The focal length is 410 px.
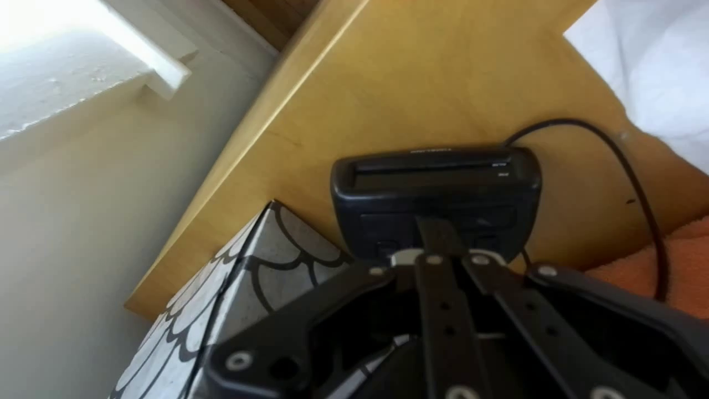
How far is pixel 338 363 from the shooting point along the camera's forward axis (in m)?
0.107

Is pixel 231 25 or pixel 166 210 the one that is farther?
pixel 231 25

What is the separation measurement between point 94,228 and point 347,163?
0.239m

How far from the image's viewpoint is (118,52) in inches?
16.52

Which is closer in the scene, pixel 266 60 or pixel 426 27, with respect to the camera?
pixel 426 27

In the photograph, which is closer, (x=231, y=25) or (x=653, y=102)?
(x=653, y=102)

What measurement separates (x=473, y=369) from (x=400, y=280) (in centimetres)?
5.2

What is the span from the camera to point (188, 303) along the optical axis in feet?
0.662

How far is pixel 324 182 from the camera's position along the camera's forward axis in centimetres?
22.1

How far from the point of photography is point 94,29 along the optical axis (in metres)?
0.410

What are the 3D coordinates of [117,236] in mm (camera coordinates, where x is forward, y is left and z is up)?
(332, 196, -29)

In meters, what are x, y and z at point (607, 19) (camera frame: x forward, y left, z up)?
(0.174, -0.107, 0.078)

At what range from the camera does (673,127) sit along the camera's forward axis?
7.24 inches

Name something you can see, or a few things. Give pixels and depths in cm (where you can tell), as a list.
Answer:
- black cord [621,155]
- small black alarm clock [437,178]: 18.8 cm

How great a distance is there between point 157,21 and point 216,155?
18.0cm

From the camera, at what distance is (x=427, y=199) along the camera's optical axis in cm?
18.3

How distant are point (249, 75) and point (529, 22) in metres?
0.627

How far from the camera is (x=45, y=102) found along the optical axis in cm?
31.5
